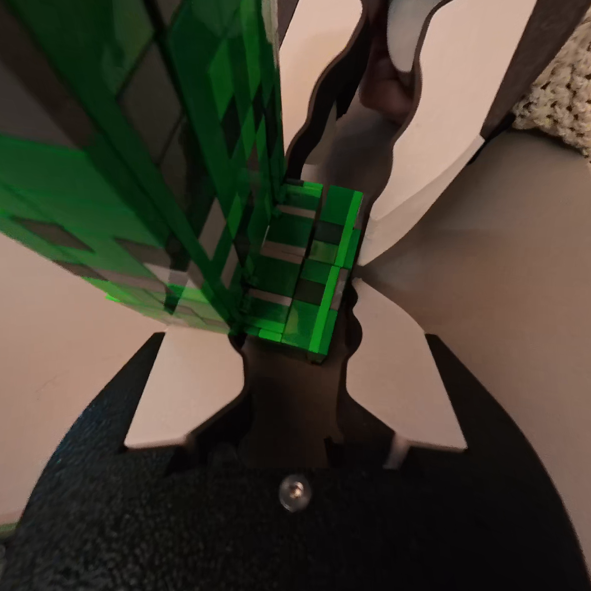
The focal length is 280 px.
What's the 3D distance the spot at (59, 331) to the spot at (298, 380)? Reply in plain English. Approximately 12.5 centimeters.
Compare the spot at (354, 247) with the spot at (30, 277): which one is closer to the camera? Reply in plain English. the spot at (354, 247)
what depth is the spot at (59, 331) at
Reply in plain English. That's 14.1 centimeters.
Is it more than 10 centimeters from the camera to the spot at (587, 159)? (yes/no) yes
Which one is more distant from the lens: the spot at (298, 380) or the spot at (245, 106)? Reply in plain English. The spot at (298, 380) is farther.
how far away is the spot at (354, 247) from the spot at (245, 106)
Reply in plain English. roughly 5.8 centimeters
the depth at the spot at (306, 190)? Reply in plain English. 10.8 centimeters from the camera.
